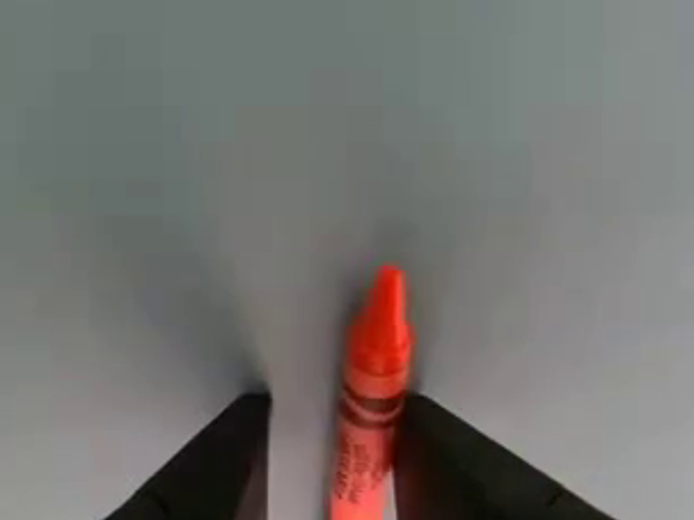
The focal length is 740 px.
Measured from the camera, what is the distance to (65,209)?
7.5 centimetres

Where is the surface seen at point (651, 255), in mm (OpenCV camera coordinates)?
(38, 0, 100)

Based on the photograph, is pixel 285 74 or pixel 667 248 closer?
pixel 285 74

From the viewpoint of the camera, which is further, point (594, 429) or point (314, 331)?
point (594, 429)

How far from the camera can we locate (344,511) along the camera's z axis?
108 mm

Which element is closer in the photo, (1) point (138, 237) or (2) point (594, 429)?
(1) point (138, 237)

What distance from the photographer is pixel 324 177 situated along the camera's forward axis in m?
0.080

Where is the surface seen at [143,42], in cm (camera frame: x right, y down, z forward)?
(-1.9, -2.0, 6.7)

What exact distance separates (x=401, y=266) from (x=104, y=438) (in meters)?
0.046

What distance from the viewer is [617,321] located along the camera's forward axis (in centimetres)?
10.6

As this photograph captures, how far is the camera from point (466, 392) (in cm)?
10.8

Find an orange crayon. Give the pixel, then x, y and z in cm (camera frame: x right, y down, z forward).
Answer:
[356,484], at (0.1, 3.2, 10.5)

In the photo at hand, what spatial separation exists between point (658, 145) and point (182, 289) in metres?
0.056

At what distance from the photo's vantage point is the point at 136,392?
0.305 ft

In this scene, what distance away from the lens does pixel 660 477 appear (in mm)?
134

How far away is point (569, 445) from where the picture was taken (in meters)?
0.122

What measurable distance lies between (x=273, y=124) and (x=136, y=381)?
3.9 centimetres

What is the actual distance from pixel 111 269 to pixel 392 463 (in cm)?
4.9
